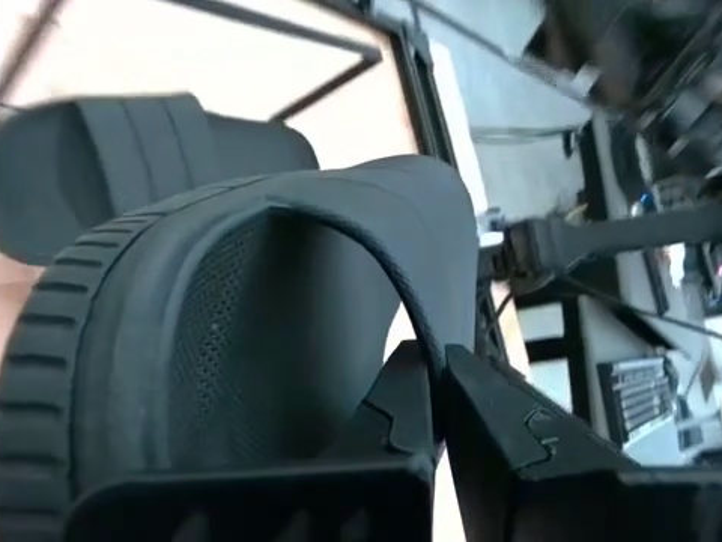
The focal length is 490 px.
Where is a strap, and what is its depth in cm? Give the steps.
Pixel: (149, 133)
Opposite edges: (97, 158), (205, 120)
Span in pixels = sqrt((205 - 97)^2 + (158 - 120)^2) = 114 px
Actual span ≈ 6.7 cm
Distance = focal length * actual span / span in pixels = 490 * 6.7 / 114 = 28.8 cm
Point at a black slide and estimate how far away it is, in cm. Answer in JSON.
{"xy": [84, 158], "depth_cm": 27.1}
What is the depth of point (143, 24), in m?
0.405
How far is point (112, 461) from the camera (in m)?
0.072
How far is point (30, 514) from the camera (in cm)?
6.8
